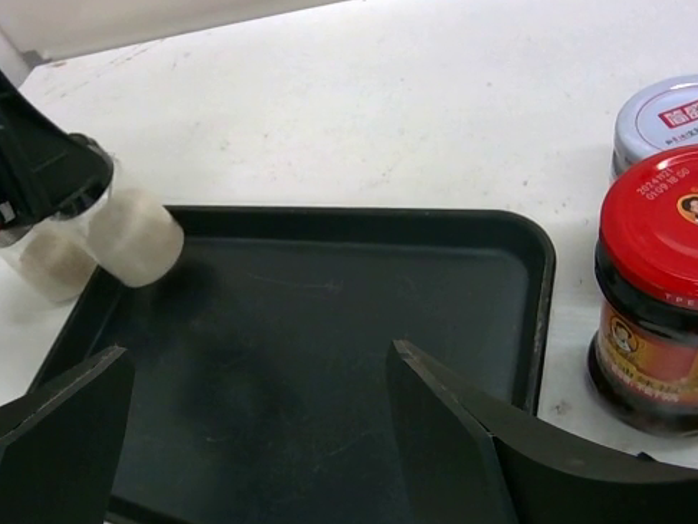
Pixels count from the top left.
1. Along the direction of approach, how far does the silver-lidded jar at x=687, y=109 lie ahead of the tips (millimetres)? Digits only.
141
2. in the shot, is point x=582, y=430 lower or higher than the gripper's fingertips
Lower
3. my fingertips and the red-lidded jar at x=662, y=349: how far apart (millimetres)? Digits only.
162
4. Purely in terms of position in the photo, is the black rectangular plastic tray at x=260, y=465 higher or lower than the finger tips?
Lower
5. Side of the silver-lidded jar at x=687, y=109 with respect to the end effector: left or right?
right
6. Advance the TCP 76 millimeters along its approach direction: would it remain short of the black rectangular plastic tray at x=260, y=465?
No
